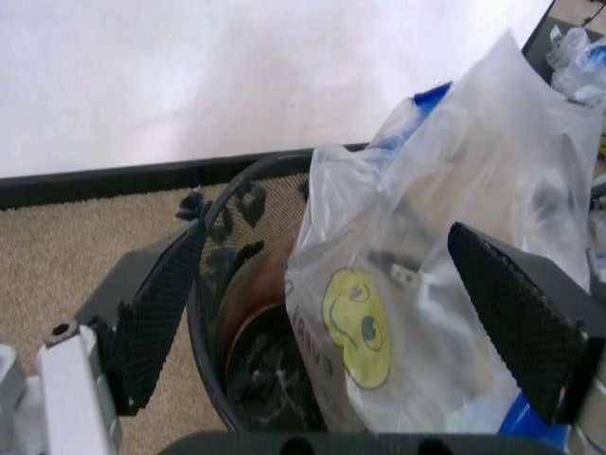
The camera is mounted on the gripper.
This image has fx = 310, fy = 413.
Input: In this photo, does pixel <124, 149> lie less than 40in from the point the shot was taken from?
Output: Yes.
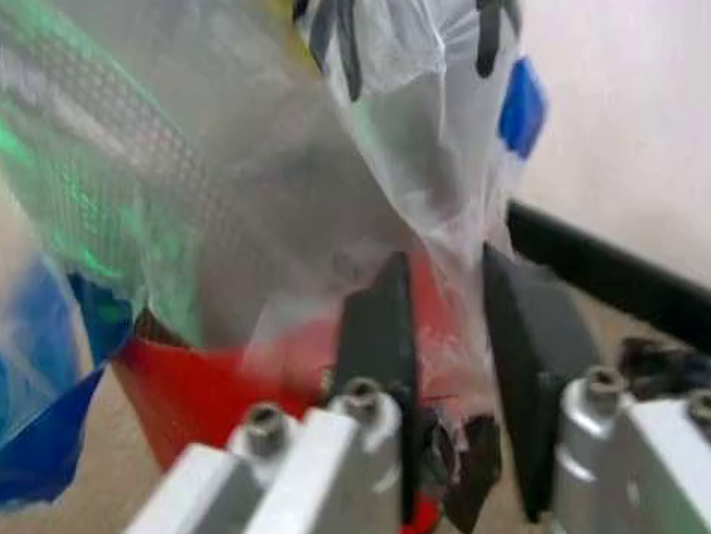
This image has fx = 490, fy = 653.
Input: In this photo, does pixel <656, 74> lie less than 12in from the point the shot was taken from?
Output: No.
